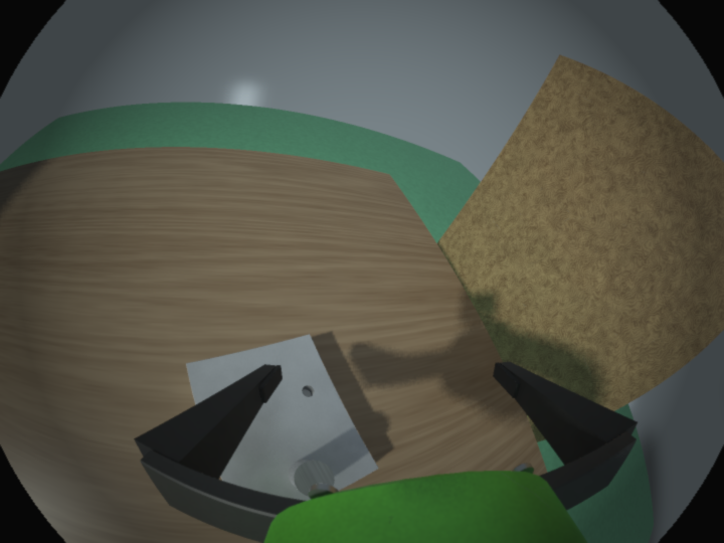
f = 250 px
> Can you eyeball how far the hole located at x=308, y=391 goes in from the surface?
approx. 0.4in
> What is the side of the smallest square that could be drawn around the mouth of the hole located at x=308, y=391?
approx. 0.3in
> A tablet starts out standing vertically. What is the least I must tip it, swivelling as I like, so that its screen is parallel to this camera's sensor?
approx. 43°
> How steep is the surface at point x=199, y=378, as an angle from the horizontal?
approx. 0°
